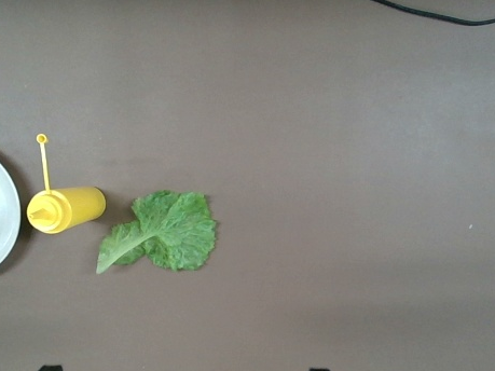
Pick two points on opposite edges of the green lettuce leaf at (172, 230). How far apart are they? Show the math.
True span ≈ 14.4 cm
Opposite edges: (110, 232), (215, 229)
Span in the image = √((215 - 110)² + (232 - 229)²) = 105 px
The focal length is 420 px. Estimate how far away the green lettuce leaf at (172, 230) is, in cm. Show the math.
Distance from the camera = focal length × true span / span in the image = 420 × 14.4 / 105 = 57.6 cm
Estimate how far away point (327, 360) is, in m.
0.607
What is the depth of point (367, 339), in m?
0.603
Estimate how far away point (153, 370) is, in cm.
61.3
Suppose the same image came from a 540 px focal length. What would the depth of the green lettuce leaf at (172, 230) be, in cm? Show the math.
Distance from the camera = focal length × true span / span in the image = 540 × 14.4 / 105 = 74.1 cm
